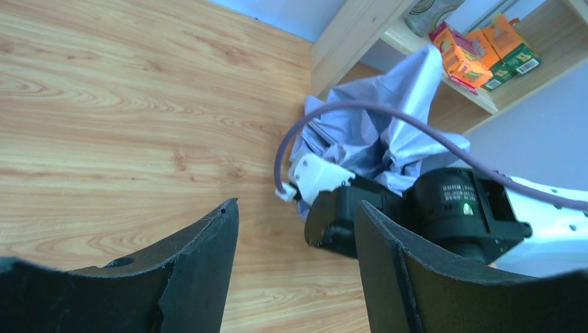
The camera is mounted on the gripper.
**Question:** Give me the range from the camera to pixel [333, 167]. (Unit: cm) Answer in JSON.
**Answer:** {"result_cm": 34.1}

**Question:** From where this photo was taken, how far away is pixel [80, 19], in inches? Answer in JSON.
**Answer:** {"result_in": 18.0}

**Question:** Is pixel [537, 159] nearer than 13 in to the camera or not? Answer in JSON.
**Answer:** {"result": false}

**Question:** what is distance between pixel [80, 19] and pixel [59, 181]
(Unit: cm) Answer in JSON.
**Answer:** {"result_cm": 27.9}

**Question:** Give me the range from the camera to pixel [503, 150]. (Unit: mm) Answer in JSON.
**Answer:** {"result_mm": 816}

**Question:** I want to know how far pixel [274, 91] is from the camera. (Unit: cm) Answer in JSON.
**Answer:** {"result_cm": 62.7}

